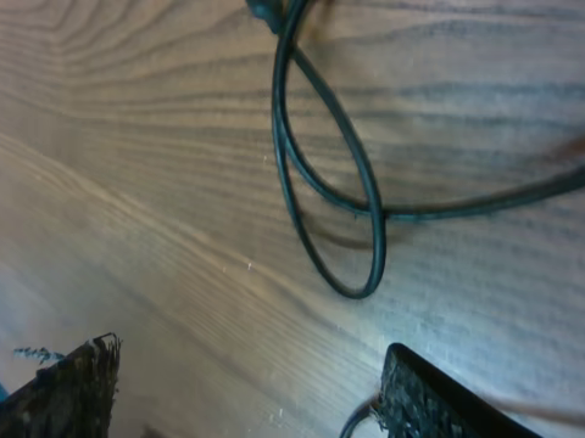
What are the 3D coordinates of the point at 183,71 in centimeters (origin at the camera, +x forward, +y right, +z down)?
(19.9, -5.6, -7.6)

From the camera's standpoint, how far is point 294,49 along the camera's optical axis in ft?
0.533

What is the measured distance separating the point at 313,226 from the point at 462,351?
76mm

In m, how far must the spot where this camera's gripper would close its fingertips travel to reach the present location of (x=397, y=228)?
0.088

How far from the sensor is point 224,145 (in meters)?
0.196

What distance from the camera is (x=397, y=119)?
0.488 feet

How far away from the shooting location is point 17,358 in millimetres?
482

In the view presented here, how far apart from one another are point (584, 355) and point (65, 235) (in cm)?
34.0

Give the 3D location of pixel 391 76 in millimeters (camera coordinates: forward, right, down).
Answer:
(146, 35, -52)

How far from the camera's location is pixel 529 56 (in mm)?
124

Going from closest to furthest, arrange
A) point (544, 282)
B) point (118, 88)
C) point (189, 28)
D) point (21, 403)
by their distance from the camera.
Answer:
point (21, 403) < point (544, 282) < point (189, 28) < point (118, 88)

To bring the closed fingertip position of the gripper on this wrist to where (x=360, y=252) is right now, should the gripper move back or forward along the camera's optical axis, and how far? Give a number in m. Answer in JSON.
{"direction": "forward", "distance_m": 0.077}

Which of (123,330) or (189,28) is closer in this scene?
(189,28)

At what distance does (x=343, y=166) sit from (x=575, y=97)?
0.250 feet

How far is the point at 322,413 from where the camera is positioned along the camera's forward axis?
0.680 feet

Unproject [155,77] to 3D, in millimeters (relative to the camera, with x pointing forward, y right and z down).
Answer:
(210, -75, -78)

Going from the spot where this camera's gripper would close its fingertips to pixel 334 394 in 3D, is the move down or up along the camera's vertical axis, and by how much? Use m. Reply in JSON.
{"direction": "down", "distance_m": 0.053}

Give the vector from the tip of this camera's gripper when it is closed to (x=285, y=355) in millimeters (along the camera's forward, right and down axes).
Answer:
(116, 6, 39)

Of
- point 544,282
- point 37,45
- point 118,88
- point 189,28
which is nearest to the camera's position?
point 544,282

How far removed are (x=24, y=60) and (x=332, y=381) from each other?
0.315 m

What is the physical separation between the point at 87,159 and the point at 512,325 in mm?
268

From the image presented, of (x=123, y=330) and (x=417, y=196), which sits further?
(x=123, y=330)

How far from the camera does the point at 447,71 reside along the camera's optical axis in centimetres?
13.6

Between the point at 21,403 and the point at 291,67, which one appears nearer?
the point at 21,403

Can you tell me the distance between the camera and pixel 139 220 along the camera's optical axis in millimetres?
252

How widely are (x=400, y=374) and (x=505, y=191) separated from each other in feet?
0.264

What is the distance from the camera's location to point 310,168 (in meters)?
0.173
